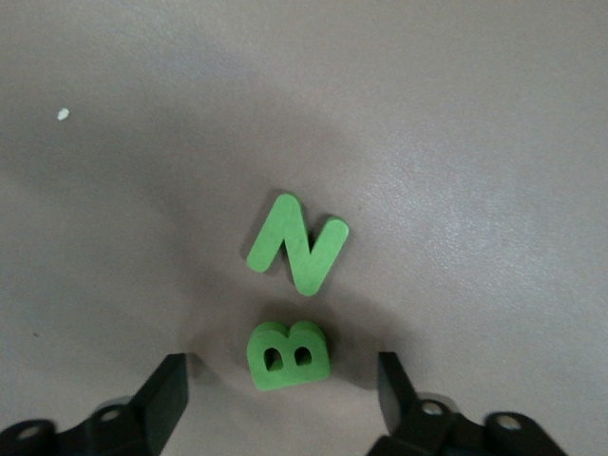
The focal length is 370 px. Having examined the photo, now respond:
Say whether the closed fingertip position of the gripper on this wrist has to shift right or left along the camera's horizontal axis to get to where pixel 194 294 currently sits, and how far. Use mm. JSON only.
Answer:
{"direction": "left", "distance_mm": 34}

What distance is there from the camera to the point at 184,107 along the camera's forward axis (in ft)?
0.450

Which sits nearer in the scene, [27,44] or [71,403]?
[27,44]

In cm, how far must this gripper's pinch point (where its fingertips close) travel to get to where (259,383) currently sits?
2.0

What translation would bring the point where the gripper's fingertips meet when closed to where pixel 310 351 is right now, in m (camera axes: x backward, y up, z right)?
(0.020, 0.012, 0.012)

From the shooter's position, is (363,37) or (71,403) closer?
(363,37)

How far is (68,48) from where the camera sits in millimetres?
134

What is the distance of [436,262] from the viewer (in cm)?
14.6

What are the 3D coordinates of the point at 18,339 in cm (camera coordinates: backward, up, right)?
(-15.2, -4.6, -12.0)

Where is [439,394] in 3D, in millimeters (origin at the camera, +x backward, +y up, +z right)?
(-154, -70, 56)

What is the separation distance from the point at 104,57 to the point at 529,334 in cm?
19.9

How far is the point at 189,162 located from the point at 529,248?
0.450 ft

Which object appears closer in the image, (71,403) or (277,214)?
(277,214)

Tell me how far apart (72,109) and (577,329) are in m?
0.218

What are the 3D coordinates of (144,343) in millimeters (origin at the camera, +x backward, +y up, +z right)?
(-152, -47, -67)

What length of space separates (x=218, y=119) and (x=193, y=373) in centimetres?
10.4

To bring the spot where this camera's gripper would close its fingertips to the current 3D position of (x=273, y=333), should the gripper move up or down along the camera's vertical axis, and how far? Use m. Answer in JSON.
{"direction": "up", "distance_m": 0.019}

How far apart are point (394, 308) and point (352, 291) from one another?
19 mm

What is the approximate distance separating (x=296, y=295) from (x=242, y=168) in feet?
0.179

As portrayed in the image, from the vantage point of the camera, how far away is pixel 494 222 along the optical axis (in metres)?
0.143

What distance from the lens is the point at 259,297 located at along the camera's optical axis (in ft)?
0.487

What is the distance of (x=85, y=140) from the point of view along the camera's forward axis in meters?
0.139

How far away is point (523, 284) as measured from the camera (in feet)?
0.482

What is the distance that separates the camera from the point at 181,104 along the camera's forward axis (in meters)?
0.137

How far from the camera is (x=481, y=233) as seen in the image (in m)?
0.144
